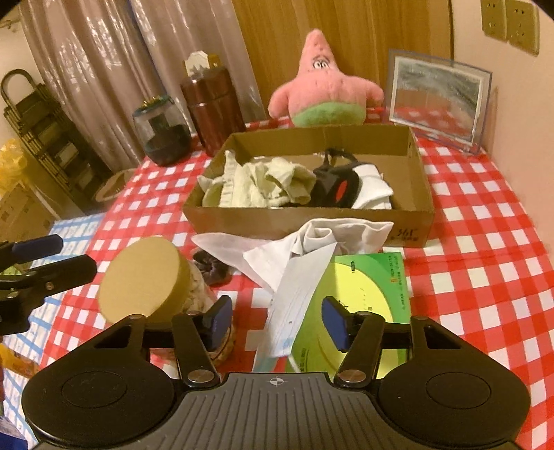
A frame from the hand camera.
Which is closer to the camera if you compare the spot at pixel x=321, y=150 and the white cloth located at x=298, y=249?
It's the white cloth located at x=298, y=249.
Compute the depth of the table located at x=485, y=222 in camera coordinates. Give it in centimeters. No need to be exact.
Looks like 29 cm.
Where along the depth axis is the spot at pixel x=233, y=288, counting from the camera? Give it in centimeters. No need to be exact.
Estimated at 33 cm.
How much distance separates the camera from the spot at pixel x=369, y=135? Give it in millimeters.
Maybe 410 mm.
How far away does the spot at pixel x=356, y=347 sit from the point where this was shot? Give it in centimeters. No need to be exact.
It's roughly 7 cm from the lens.
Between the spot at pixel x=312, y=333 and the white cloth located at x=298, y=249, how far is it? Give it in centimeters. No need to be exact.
I get 10 cm.
